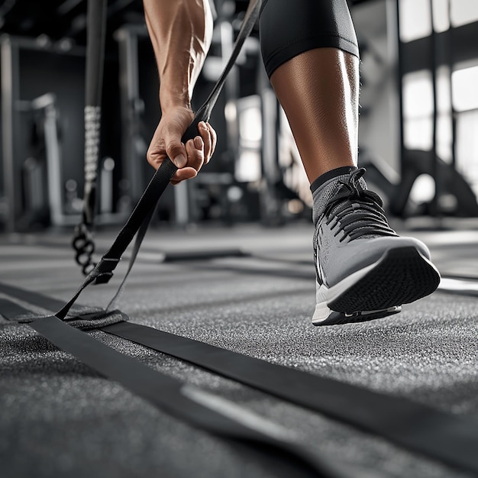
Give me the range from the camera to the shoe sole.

Looks like 1.11 m.

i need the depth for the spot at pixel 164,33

I'd say 1.44 m.

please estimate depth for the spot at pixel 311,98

1.25 m, roughly.

